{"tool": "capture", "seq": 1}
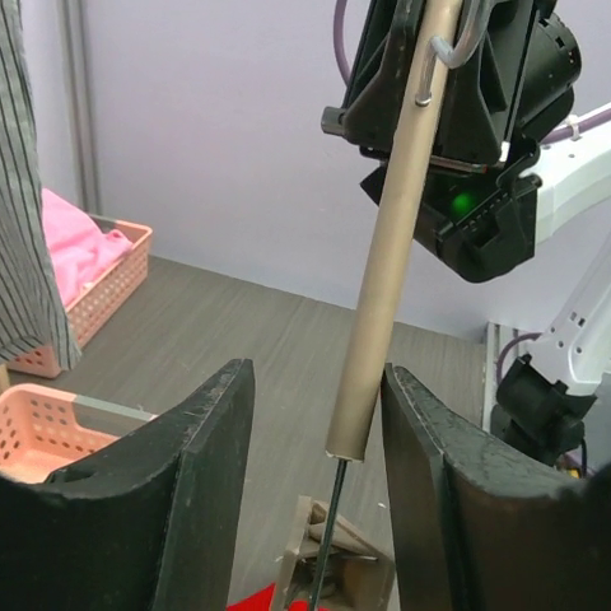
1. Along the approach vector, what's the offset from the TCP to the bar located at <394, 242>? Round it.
~2 cm
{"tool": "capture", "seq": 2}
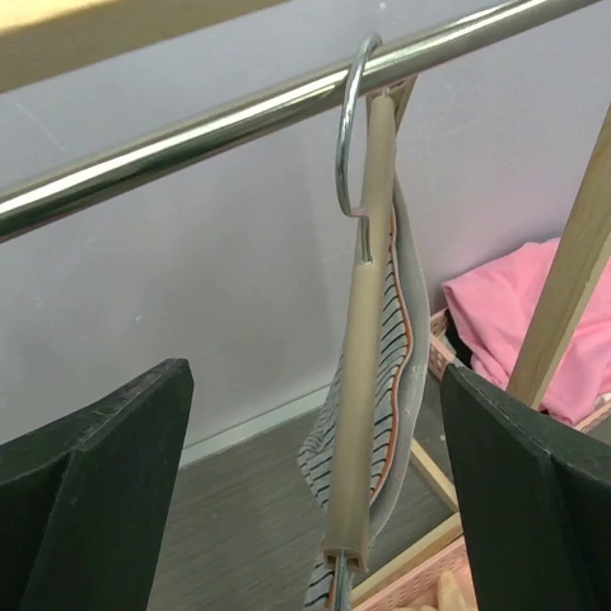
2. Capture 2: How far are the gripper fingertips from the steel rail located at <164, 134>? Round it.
~7 cm
